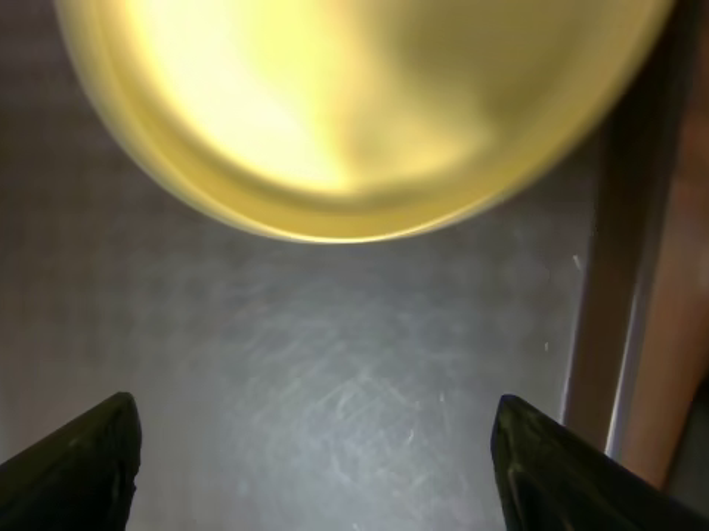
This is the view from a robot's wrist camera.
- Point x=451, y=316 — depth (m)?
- roughly 0.181 m
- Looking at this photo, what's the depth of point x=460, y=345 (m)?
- roughly 0.183 m
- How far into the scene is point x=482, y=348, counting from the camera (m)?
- roughly 0.182 m
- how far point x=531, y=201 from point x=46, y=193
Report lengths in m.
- roughly 0.197 m
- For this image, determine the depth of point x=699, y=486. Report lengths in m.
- roughly 0.168 m
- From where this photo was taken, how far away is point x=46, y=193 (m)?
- roughly 0.197 m
